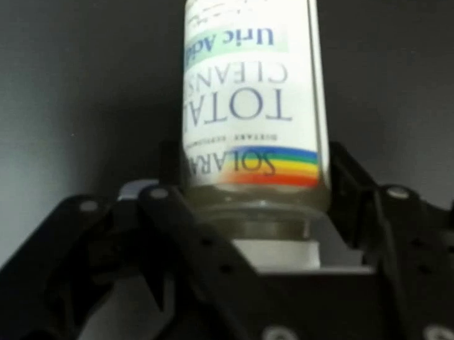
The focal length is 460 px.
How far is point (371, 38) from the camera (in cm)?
20.9
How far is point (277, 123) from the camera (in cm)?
13.7
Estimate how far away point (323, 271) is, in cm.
9.7
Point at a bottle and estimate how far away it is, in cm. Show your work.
Pixel: (255, 134)
Edge pixels: (183, 118), (325, 115)
Size in the image = √((325 - 183)² + (118 - 115)²) = 142 px
True size ≈ 4.6 cm
Depth = focal length · true size / size in the image = 460 · 4.6 / 142 = 14.9 cm
